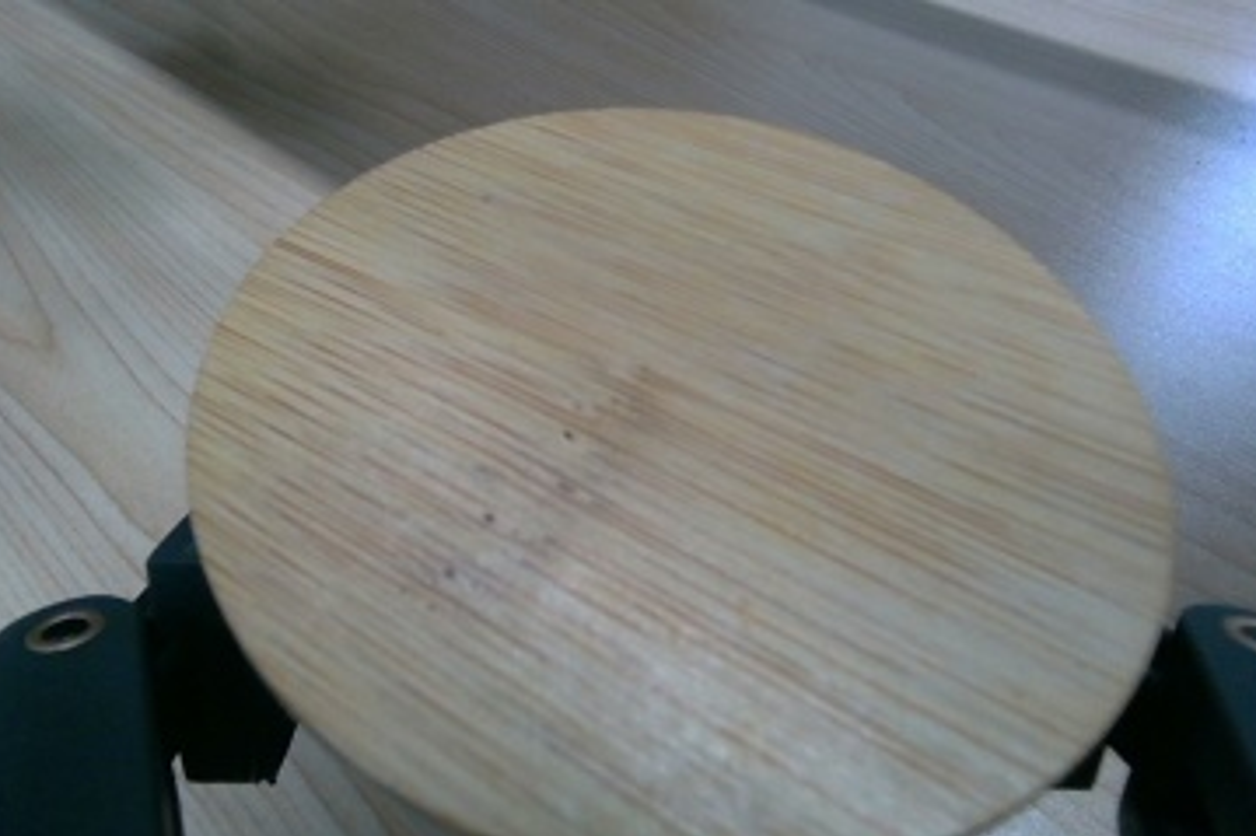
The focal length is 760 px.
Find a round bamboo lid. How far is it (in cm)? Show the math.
Pixel: (673, 456)
Opposite edges: (190, 473), (1166, 473)
Span in the image = 1166 - 190 = 976 px
Physical span ≈ 8.5 cm
Depth = focal length * physical span / span in the image = 760 * 8.5 / 976 = 6.6 cm
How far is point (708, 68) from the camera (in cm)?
24.9
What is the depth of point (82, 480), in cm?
15.1
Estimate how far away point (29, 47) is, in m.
0.26
